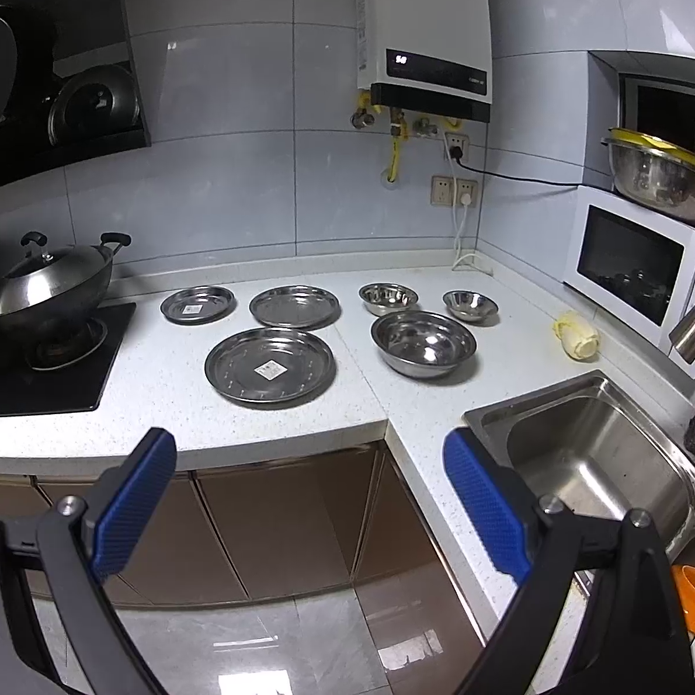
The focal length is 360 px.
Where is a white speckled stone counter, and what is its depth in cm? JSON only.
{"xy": [176, 380], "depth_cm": 56.9}
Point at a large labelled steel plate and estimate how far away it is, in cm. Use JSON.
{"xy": [270, 365], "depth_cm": 61.0}
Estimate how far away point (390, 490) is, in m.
0.51
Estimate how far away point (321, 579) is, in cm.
81.5
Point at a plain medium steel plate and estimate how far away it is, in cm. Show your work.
Position in the image: (295, 305)
Opposite edges: (251, 302), (341, 311)
Span in pixels = √((341 - 251)² + (311 - 302)²) = 90 px
Real span ≈ 20.2 cm
Depth = focal length × real span / span in pixels = 360 × 20.2 / 90 = 80.8 cm
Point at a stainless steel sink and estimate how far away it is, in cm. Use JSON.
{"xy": [602, 456], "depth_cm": 48.2}
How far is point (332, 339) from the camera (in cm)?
68.3
